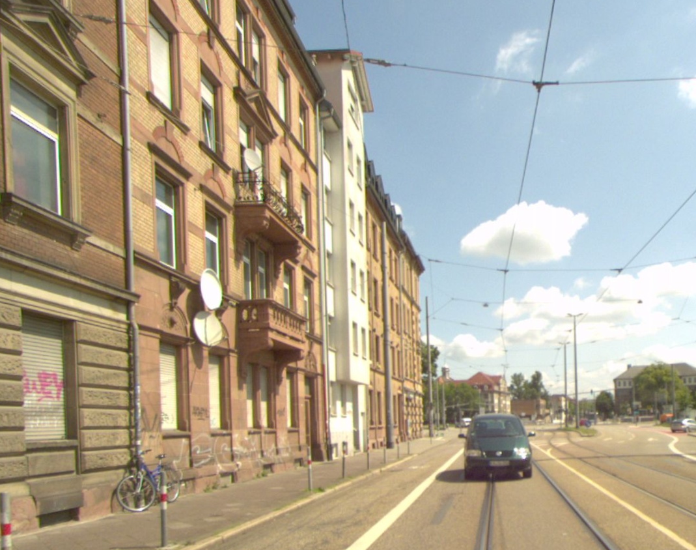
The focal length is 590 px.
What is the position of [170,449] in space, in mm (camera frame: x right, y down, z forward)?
(-3638, 3741, 13412)

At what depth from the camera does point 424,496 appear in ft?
40.6

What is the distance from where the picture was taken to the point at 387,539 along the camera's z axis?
8.26 m

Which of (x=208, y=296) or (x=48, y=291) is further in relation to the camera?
(x=208, y=296)

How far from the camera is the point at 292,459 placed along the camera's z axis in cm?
1972

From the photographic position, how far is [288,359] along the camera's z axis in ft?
64.8

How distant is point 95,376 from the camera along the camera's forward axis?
11.5 m

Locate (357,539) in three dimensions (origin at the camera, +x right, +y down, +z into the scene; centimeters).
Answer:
(11, 385, 846)

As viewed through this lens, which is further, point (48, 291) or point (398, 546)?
point (48, 291)

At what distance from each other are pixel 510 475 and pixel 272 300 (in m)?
9.76

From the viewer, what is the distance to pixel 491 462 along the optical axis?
44.7 feet

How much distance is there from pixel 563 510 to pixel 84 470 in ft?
26.5

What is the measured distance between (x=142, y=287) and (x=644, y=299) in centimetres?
3596

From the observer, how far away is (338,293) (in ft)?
89.1

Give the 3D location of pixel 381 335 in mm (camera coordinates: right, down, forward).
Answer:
(2181, 3558, 36445)

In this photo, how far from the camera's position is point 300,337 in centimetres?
1967

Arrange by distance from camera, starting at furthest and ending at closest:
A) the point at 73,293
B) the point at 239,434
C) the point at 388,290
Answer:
the point at 388,290 > the point at 239,434 > the point at 73,293

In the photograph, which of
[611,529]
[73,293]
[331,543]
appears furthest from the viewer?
[73,293]

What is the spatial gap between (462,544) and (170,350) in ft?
30.0

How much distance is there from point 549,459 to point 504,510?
1217 centimetres

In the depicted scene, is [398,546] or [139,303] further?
[139,303]

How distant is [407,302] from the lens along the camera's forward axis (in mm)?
47442

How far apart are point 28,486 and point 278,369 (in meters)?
10.3
